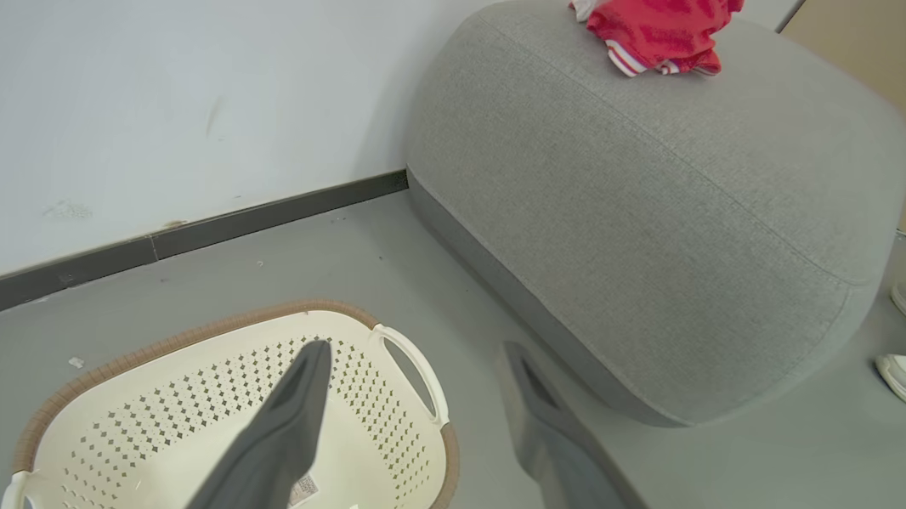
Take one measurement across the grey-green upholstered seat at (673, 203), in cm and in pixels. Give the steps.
True span ≈ 51.6 cm
Endpoints: (442, 49), (858, 326)
Span in the image = √((858 − 442)² + (326 − 49)²) = 500 px
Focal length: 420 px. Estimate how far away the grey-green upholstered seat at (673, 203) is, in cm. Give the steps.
Depth = focal length × true span / span in the image = 420 × 51.6 / 500 = 43.3 cm
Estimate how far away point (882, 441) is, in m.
0.707
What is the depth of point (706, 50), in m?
0.391
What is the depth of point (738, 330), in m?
0.372
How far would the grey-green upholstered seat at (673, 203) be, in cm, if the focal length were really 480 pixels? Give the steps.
Depth = focal length × true span / span in the image = 480 × 51.6 / 500 = 49.5 cm
